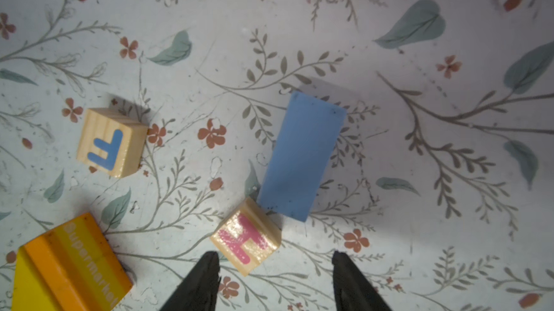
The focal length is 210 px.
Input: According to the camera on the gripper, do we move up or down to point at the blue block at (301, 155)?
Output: In the picture, up.
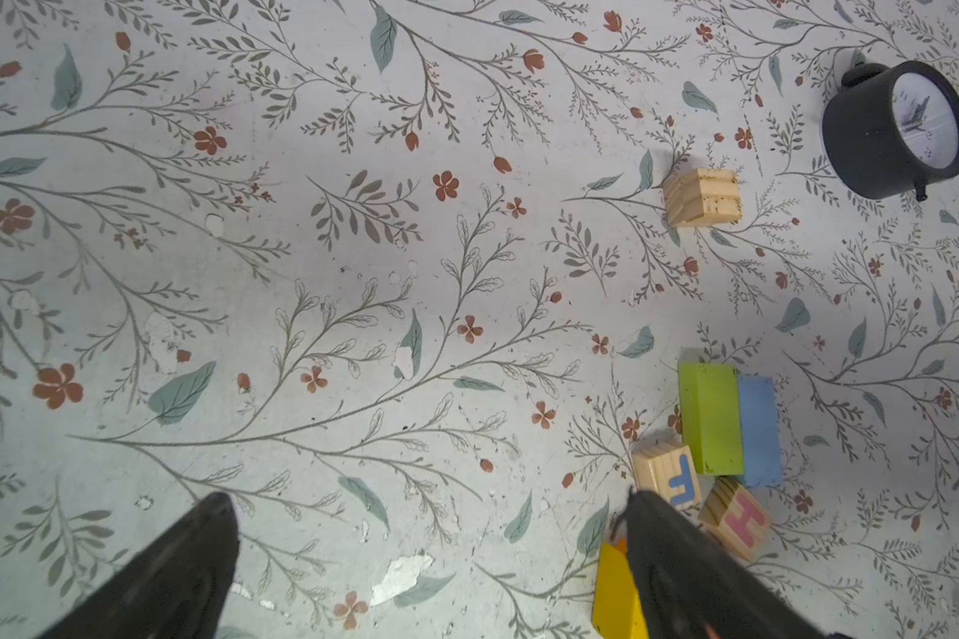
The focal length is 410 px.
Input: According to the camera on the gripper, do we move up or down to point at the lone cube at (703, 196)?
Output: In the picture, up.
